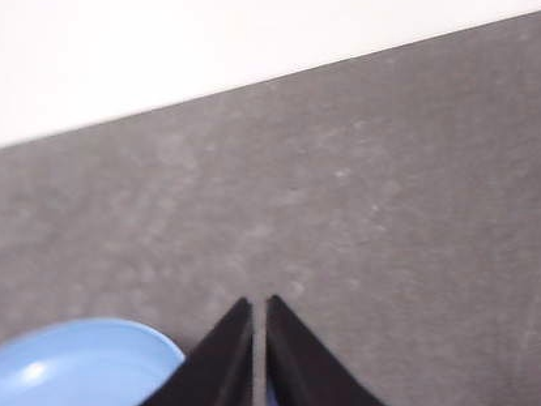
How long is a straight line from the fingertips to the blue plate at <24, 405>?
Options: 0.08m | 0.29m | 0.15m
0.29m
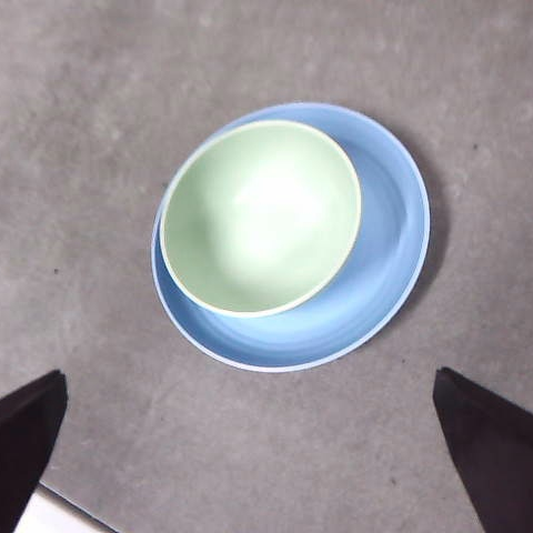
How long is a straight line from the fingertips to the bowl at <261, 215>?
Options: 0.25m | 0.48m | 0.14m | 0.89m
0.25m
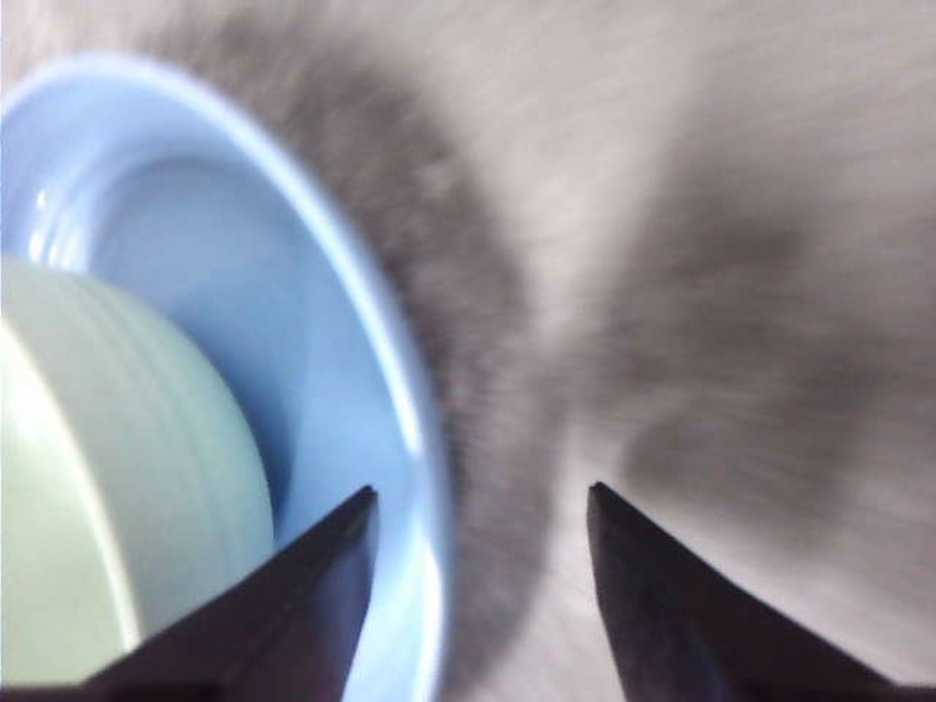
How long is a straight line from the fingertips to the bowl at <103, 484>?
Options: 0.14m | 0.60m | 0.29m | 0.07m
0.07m
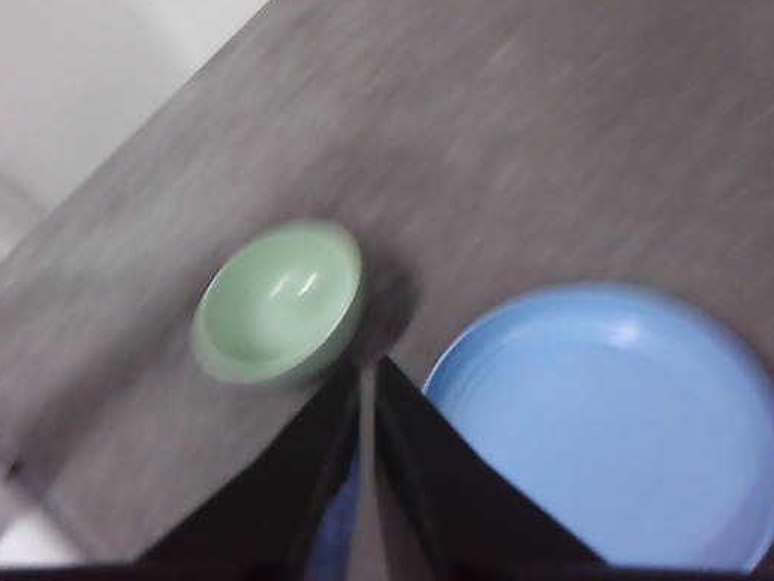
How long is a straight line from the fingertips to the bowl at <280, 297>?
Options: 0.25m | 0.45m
0.45m
